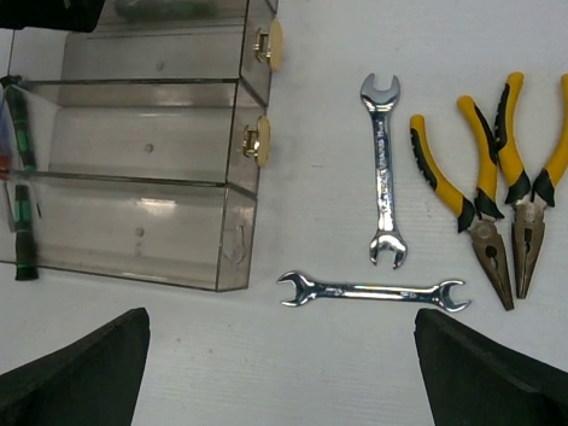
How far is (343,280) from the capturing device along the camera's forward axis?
376mm

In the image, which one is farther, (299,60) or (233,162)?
(299,60)

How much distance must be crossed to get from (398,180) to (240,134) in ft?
0.419

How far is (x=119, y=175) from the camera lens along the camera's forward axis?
0.444 m

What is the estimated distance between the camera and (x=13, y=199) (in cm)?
47.3

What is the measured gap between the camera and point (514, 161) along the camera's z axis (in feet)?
1.129

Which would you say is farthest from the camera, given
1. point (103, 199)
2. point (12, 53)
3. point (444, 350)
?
point (12, 53)

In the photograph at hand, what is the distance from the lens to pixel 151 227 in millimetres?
429

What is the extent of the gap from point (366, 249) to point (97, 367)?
28.9cm

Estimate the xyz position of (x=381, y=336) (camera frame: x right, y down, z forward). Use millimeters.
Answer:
(76, 96, 363)

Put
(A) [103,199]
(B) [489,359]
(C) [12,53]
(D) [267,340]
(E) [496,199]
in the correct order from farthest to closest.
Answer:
(C) [12,53]
(A) [103,199]
(D) [267,340]
(E) [496,199]
(B) [489,359]

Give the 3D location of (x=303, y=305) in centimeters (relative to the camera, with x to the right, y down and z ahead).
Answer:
(1.6, 7.6, 38.3)

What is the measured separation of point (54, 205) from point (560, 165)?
438mm

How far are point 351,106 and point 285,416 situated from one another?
258 mm

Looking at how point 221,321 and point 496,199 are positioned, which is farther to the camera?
point 221,321

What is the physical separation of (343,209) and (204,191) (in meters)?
0.123

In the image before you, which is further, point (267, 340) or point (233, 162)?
point (267, 340)

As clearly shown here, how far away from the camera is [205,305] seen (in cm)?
40.6

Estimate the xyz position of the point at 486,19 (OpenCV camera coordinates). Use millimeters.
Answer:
(156, -148, 373)

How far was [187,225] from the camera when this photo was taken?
42.0 centimetres

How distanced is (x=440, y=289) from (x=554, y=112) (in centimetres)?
15.3

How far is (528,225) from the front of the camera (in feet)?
1.106

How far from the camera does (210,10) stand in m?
0.435
